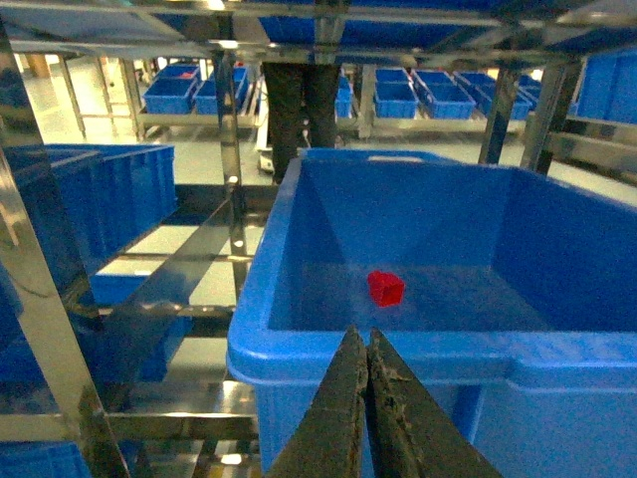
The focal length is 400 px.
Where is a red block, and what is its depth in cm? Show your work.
Location: (385, 287)
Edges: (368, 288), (404, 288)
Apparent size = 404 - 368 = 36 px
Real size ~ 5.0 cm
Distance = focal length * real size / apparent size = 400 * 5.0 / 36 = 55.6 cm
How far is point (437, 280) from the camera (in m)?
0.605
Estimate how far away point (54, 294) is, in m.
0.281
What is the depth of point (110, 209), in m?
0.654
